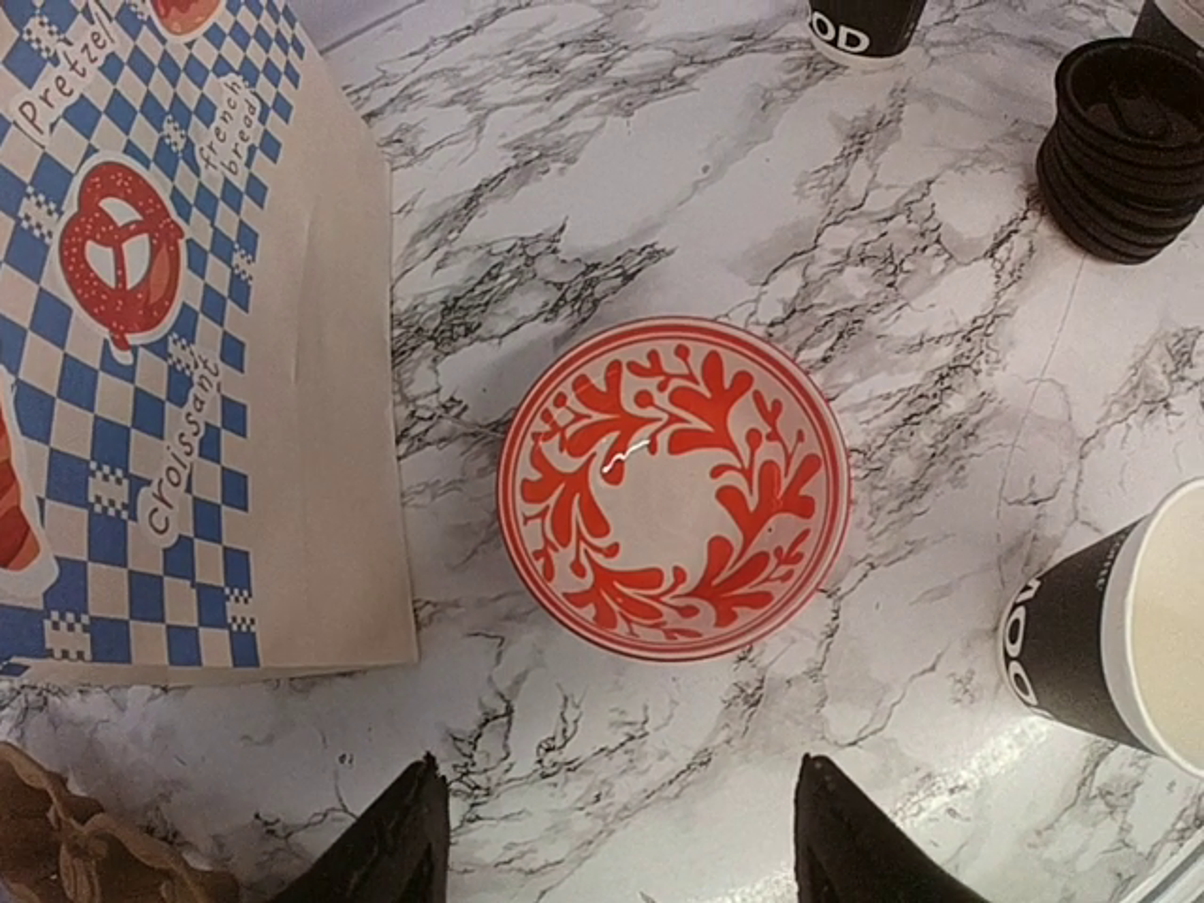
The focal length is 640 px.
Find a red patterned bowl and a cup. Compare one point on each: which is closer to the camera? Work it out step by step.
Red patterned bowl: at (674, 488), depth: about 24.6 cm
Cup: at (855, 32), depth: about 28.8 cm
Depths: 24.6 < 28.8
Closer: red patterned bowl
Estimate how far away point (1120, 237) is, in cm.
23.4
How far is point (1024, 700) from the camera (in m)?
0.20
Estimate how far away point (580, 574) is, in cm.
22.2
